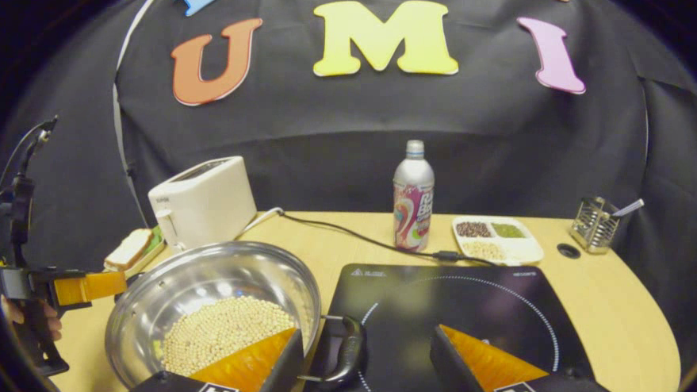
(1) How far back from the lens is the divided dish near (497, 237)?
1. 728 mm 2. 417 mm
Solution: 2
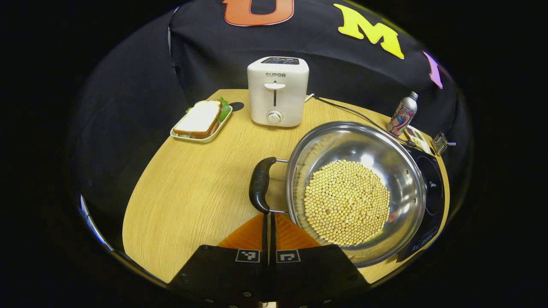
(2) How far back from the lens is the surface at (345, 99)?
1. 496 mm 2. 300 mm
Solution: 1
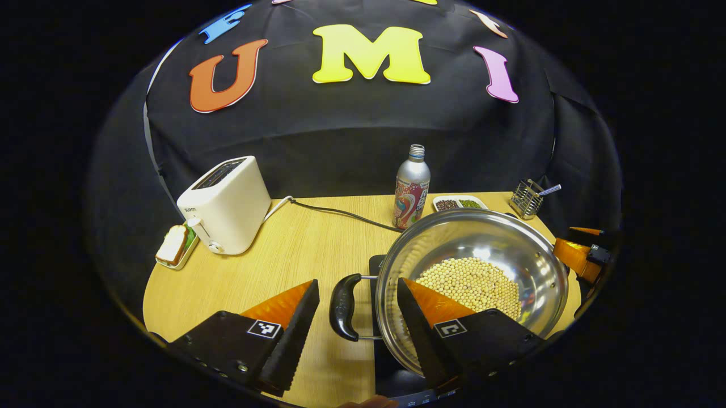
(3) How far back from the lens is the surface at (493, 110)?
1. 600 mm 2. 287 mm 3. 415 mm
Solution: 3
